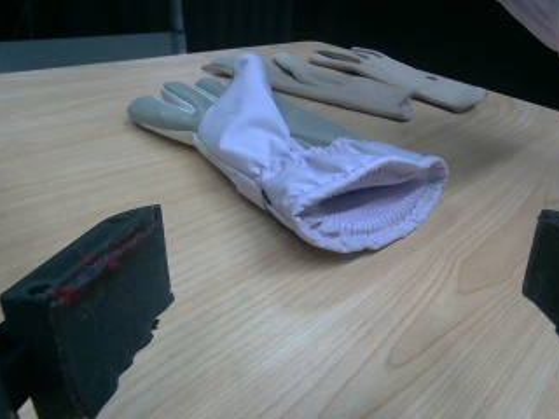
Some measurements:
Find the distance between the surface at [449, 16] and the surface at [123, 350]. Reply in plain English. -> About 660 millimetres.
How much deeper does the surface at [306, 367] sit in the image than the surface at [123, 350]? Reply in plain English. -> Something like 69 millimetres.
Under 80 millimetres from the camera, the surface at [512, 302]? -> no
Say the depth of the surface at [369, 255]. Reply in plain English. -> The camera is 197 millimetres from the surface at [369, 255].
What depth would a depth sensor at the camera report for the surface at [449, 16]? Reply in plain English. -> Maybe 566 millimetres.
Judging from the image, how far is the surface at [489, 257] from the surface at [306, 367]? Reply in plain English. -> Best guess: 123 millimetres.
